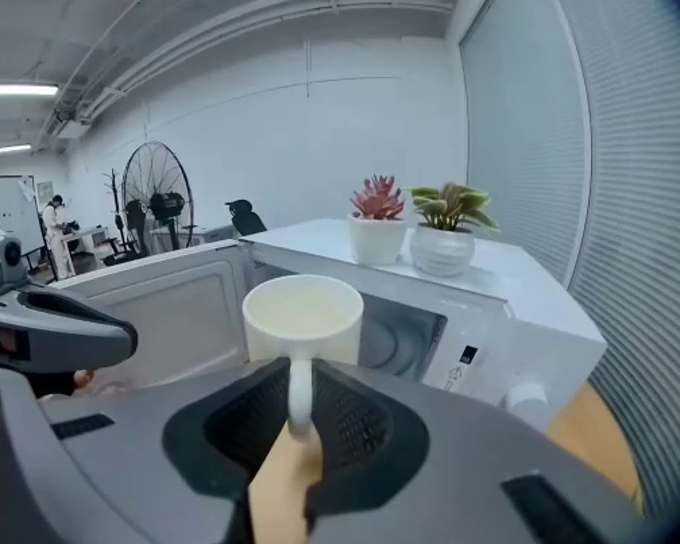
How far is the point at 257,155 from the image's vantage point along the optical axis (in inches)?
69.26

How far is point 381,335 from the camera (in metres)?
0.422

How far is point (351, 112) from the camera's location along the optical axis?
152.9 cm

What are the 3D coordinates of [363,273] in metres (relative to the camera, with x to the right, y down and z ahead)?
(0.025, 0.002, 0.215)

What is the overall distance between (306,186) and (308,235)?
5.509 feet

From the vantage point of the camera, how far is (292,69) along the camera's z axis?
1.429 metres

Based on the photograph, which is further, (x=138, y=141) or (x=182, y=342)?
(x=138, y=141)

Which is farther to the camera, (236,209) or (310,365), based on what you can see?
(236,209)

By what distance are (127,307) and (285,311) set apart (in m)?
0.231

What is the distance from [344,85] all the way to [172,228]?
1887 millimetres

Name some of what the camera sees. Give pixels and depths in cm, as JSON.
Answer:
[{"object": "cup", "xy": [302, 317], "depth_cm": 14.4}]

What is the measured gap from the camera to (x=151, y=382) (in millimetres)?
216

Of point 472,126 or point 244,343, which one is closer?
point 244,343

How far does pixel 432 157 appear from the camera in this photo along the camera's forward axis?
1509 mm

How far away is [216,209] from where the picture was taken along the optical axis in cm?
201.3

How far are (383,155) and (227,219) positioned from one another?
5.812 ft

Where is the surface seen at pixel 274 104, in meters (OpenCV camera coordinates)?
(-0.589, -1.655, 1.566)

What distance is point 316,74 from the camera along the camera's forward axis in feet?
4.714
